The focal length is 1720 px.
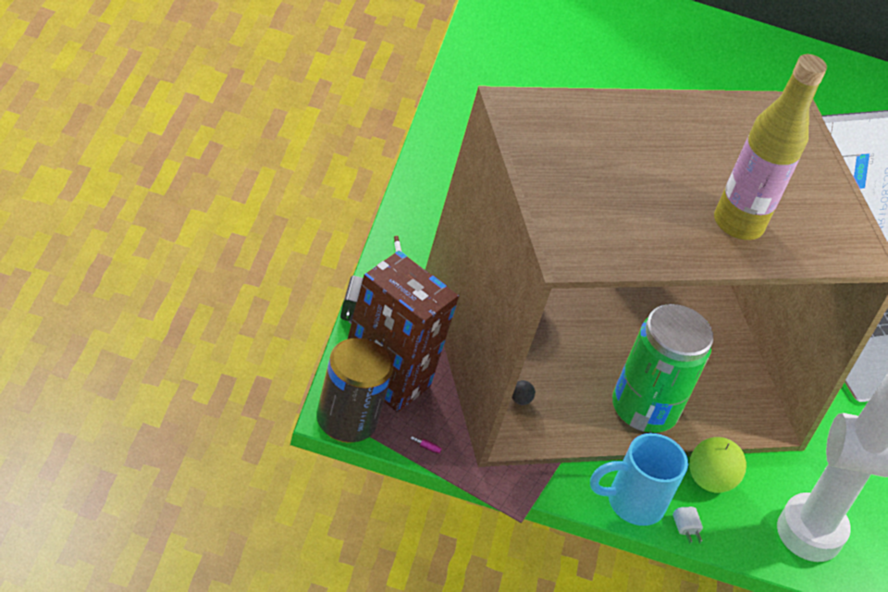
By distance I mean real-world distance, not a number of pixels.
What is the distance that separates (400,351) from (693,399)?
407 millimetres

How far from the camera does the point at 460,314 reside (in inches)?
82.41

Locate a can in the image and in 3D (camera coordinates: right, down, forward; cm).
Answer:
(354, 389), at (-10.1, 10.6, 194.9)

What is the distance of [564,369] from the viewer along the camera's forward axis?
2.162 metres

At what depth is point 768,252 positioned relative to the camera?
1916 millimetres

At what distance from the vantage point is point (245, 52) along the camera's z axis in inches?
154.09

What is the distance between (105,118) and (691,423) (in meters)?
1.915

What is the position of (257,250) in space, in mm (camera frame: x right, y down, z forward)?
(-379, -93, 3497)

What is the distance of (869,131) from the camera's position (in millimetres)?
2346

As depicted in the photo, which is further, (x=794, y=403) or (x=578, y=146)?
(x=794, y=403)

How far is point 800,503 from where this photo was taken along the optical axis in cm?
206.1

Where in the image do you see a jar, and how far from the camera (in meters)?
(662, 368), 2.030 meters

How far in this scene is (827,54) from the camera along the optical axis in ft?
9.093

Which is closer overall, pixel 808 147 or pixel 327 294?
pixel 808 147

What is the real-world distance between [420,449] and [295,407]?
1.226 m

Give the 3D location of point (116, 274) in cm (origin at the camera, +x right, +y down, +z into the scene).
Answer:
(-64.3, -4.3, 337.2)

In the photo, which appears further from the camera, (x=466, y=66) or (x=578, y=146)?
(x=466, y=66)

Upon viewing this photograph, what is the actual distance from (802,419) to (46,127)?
201.1 cm

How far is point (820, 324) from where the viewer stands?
2102 millimetres
